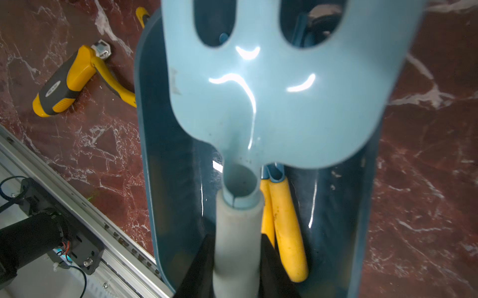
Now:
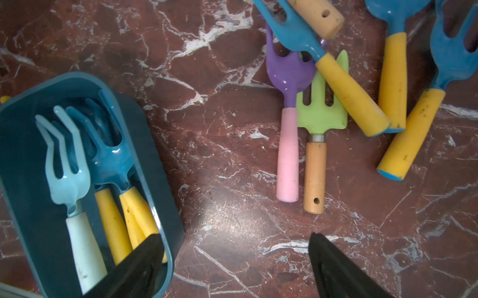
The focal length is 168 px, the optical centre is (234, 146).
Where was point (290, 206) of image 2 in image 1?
out of view
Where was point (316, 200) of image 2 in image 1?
out of view
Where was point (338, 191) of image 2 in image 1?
out of view
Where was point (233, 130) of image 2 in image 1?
[470, 169]
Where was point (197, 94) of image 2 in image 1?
[435, 89]
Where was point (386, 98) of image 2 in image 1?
out of view
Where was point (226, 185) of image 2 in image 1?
[406, 237]
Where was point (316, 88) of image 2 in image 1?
out of view
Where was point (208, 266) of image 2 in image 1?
out of view
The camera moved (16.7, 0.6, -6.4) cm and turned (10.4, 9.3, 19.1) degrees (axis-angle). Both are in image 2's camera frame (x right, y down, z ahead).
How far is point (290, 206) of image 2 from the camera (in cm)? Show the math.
Match in image 1: out of view, so can't triangulate
Depth by eye: about 22.9 cm
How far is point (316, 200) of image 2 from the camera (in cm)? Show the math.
Match in image 1: out of view, so can't triangulate
Depth by eye: about 20.2 cm
